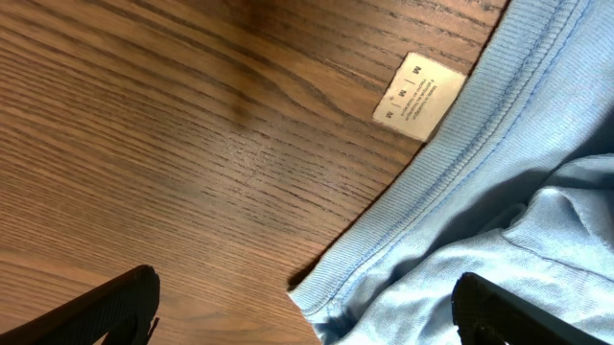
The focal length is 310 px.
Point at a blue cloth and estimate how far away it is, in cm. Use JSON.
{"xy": [495, 210], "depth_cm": 13.3}
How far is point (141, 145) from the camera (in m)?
0.129
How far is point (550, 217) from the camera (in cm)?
12.4
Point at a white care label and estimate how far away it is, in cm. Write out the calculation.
Position in the image: (425, 87)
Opposite edges: (400, 130), (438, 63)
Span in pixels = √((438 - 400)² + (130 - 63)²) = 77 px
Actual span ≈ 2.6 cm
Distance = focal length · actual span / span in pixels = 310 · 2.6 / 77 = 10.5 cm
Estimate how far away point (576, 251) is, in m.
0.131
